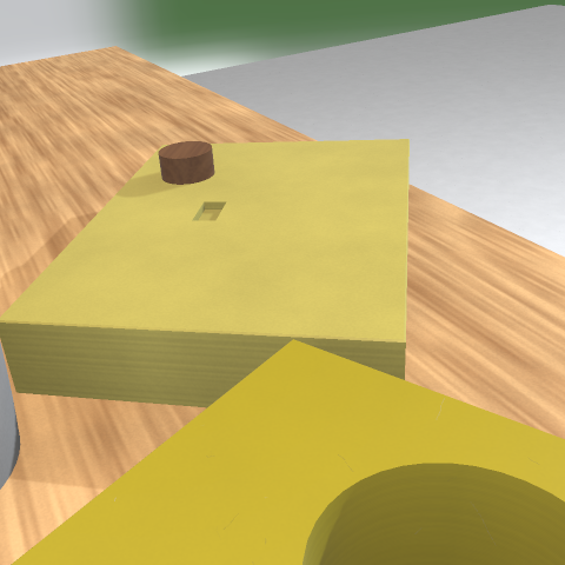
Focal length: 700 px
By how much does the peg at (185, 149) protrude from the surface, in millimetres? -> 12 millimetres
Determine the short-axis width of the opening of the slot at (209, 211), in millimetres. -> 9 millimetres
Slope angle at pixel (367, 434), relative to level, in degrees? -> 0°
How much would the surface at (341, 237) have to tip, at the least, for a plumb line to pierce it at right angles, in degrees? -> 0°
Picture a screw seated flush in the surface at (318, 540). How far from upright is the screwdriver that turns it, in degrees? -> 90°
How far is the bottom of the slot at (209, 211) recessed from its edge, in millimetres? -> 3 millimetres
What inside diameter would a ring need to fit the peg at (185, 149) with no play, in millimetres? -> 24 millimetres
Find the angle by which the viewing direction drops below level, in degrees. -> 29°
